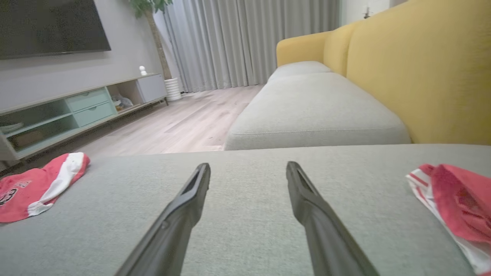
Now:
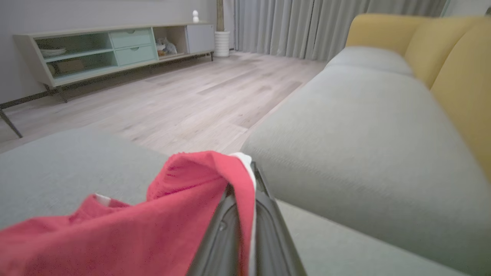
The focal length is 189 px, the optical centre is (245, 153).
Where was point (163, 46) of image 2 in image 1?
[118, 101]
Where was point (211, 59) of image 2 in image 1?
[166, 104]
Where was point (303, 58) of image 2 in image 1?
[247, 85]
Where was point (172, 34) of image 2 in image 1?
[124, 90]
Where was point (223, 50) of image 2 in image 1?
[175, 94]
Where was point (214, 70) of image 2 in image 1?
[172, 112]
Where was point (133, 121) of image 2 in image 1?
hidden
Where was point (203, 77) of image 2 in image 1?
[165, 119]
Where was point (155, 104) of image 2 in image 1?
[127, 151]
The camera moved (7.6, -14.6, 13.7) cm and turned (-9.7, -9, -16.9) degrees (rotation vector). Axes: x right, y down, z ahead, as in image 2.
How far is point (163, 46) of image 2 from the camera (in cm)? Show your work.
Same point in image 1: (118, 101)
Lens distortion: small
Corrected for the turn = (118, 101) rotated by (9.7, 9, 16.9) degrees = (174, 40)
Disparity in x = 174 - 163 = 11 px
Pixels from centre = 174 - 245 = -71 px
Depth = (focal length * move right - pixels from centre * move ahead) / disparity = (189 * 7.6 - (-71) * 13.7) / 11 = (1436.4 - (-972.7)) / 11 = 2409.1 / 11 = 219.0 cm
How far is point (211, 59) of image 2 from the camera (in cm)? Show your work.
Same point in image 1: (166, 104)
Lens distortion: small
Corrected for the turn = (166, 104) rotated by (9.7, 9, 16.9) degrees = (217, 54)
Disparity in x = 217 - 211 = 6 px, too small to triangulate
Depth ≈ 286.8 cm
